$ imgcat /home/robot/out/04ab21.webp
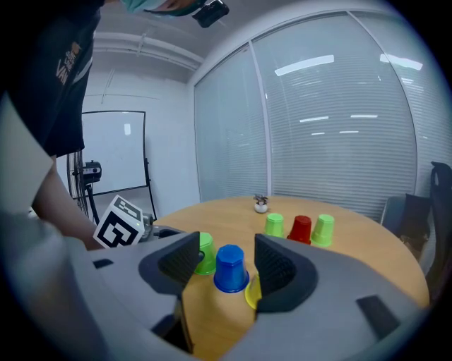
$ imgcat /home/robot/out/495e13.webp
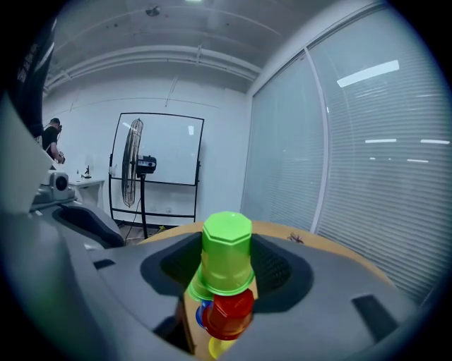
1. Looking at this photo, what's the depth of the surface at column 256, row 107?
Roughly 1371 mm.
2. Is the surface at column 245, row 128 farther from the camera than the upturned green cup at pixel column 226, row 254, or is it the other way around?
The surface at column 245, row 128.
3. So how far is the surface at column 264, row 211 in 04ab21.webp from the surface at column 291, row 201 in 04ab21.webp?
Roughly 268 mm.
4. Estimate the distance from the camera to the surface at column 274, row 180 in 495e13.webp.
Roughly 980 mm.
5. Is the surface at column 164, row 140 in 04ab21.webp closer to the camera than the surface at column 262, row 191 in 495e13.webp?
No.
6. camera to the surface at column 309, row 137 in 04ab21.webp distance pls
Roughly 578 mm.
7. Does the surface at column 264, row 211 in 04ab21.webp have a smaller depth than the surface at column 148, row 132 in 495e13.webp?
Yes.
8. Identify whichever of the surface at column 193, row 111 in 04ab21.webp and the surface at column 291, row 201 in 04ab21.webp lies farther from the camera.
The surface at column 193, row 111 in 04ab21.webp.
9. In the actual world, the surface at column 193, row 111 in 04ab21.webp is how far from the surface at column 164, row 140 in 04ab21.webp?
Roughly 636 mm.
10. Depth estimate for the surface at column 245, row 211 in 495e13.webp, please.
Roughly 1468 mm.
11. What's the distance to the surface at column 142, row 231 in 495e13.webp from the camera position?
Roughly 1306 mm.
